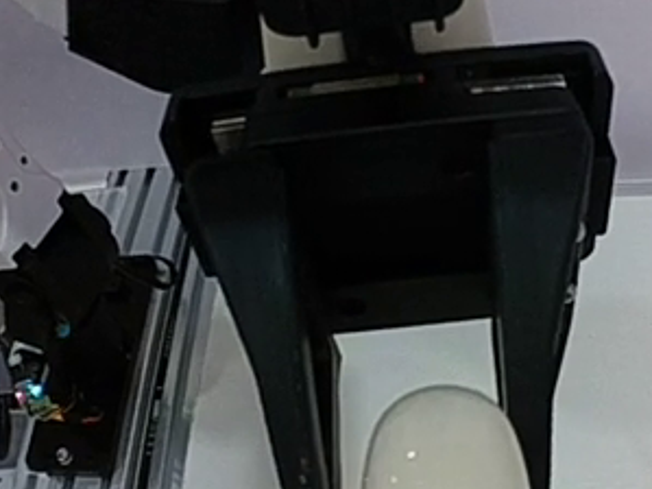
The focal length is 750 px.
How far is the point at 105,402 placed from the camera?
1.700 ft

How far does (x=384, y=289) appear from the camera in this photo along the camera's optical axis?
0.181m

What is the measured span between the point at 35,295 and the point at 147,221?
23.1 cm

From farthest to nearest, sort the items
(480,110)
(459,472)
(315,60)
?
(315,60)
(480,110)
(459,472)

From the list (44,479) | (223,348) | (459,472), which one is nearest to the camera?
(459,472)

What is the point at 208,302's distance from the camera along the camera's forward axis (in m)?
0.590

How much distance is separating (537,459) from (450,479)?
0.043 metres

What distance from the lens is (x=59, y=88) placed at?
26.03 inches

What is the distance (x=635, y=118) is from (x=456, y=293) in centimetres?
53.3

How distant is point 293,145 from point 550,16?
48.9 cm

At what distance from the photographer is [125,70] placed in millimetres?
256

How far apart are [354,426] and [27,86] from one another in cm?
43.9

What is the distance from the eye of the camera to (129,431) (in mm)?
516

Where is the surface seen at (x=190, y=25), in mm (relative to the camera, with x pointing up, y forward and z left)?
(69, 229, 44)

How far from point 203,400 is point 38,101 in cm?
34.2

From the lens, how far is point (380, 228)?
16.9cm

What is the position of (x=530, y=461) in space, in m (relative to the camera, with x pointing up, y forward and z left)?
(-0.038, 0.121, -0.035)

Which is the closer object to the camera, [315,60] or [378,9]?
[378,9]

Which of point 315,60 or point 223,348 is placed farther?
point 223,348

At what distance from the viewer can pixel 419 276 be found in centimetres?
18.0

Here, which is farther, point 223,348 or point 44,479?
point 223,348

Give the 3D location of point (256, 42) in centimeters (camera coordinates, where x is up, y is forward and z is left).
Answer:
(6.4, 23.1, 2.3)

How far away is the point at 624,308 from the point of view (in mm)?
531
